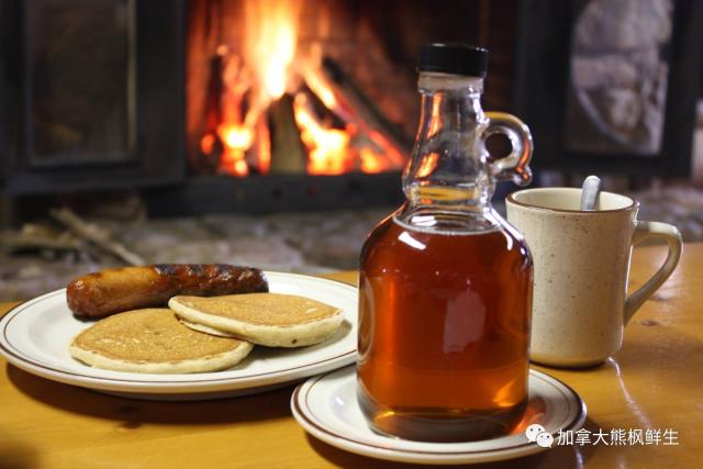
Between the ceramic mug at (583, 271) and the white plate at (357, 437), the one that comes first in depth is the white plate.
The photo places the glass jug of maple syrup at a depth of 848 mm.
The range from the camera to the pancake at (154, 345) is 932 mm.
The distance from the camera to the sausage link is 1007 mm.
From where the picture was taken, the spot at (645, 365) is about 1018 mm away.
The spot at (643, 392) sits 971 mm from the camera.
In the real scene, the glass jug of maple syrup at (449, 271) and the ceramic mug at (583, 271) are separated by 161 mm, point to point.
